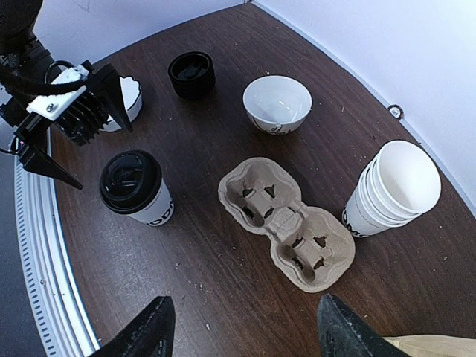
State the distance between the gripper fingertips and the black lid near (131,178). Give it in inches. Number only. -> 9.7
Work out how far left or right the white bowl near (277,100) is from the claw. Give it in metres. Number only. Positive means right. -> 0.063
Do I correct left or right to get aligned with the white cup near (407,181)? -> right
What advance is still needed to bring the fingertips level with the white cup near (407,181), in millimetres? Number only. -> 161
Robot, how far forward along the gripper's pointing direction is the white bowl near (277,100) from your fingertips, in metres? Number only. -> 0.411
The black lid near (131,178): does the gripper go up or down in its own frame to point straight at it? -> down
